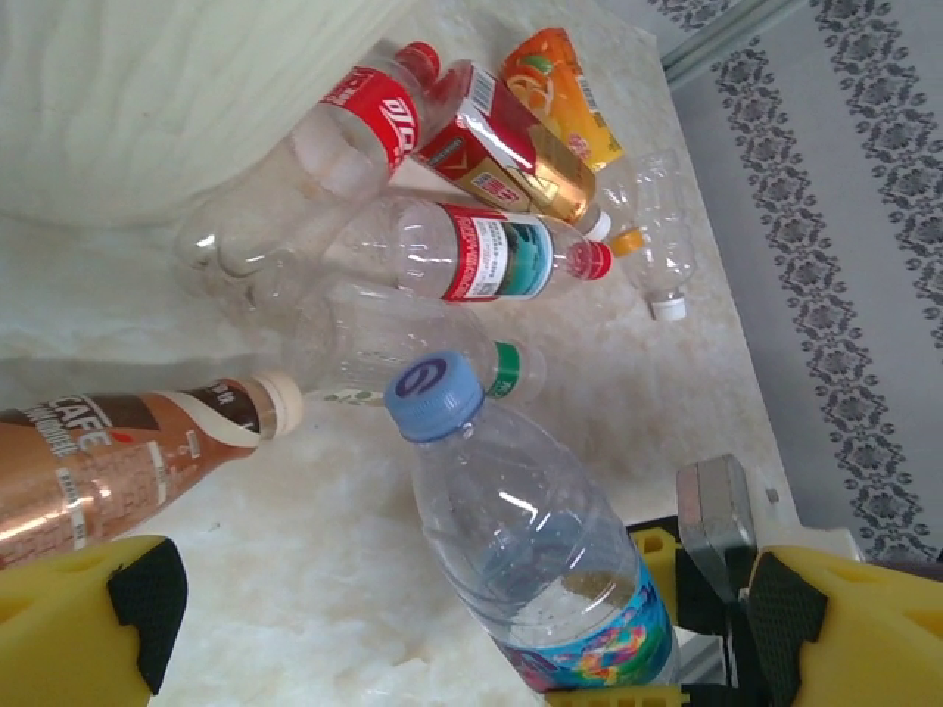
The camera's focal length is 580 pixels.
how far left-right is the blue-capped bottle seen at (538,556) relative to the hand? 2.6 cm right.
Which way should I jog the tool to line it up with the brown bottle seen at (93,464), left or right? Left.
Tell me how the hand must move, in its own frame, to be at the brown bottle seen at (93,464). Go 12.6 cm left, 4.6 cm down and 8.8 cm forward.
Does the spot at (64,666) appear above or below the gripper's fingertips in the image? The spot at (64,666) appears below the gripper's fingertips in the image.
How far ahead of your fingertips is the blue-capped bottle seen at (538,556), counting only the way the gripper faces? 8.4 cm along the approach axis.
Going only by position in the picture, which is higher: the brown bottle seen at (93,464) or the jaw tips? The brown bottle seen at (93,464) is higher in the picture.
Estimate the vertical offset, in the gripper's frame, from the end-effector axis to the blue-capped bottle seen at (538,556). The gripper should go 8.0 cm down.
